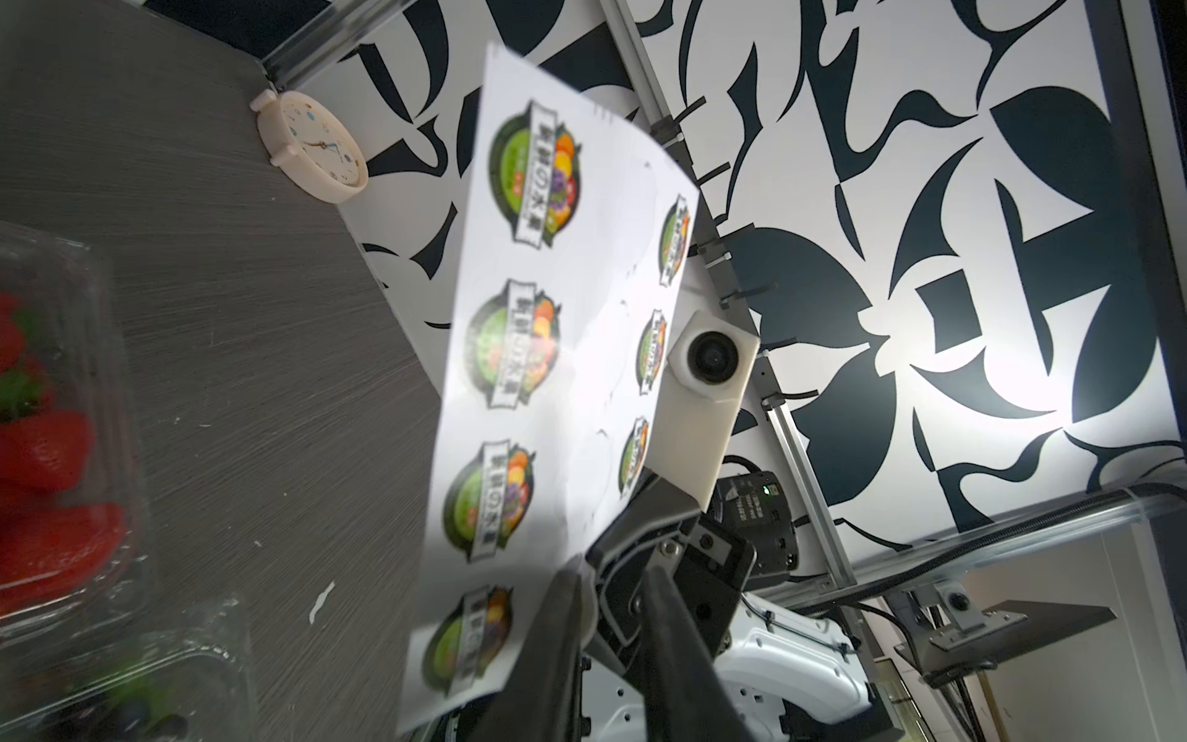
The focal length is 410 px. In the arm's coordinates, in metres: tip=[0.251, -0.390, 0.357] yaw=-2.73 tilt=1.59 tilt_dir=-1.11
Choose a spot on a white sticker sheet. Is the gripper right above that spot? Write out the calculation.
White sticker sheet: pixel (577, 289)
Going straight down, the gripper lands: below the image
Error right in the image ≈ -0.058 m
Error up in the image ≈ 0.014 m
Image right, in the arm's axes = (cos(yaw), sin(yaw)) = (cos(-2.73), sin(-2.73)) = (-0.916, -0.400)
Image up, in the arm's axes = (-sin(yaw), cos(yaw)) = (0.400, -0.916)
Move = error right × image right + error up × image up = -0.058 × (-0.916, -0.400) + 0.014 × (0.400, -0.916) = (0.059, 0.010) m
Target = tip + move = (0.251, -0.390) + (0.059, 0.010) = (0.310, -0.380) m
Distance to move = √(0.059² + 0.010²) = 0.060 m
Lined up (within 0.02 m)? 0.060 ≥ 0.02, so no
